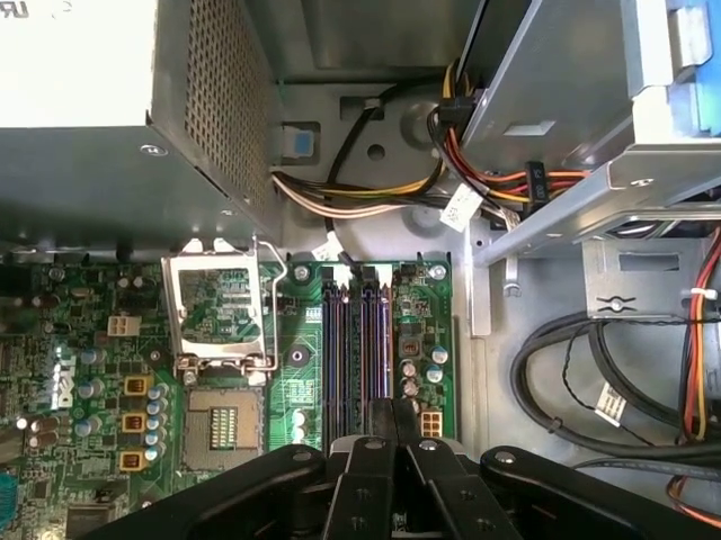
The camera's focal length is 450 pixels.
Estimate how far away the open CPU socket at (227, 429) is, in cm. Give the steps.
Physical size ≈ 3.9 cm
Opposite edges: (185, 429), (261, 429)
Apparent size = 261 - 185 = 76 px
Distance = focal length × physical size / apparent size = 450 × 3.9 / 76 = 23.1 cm
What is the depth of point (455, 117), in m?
0.189
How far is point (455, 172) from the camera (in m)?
0.198
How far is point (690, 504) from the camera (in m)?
0.230
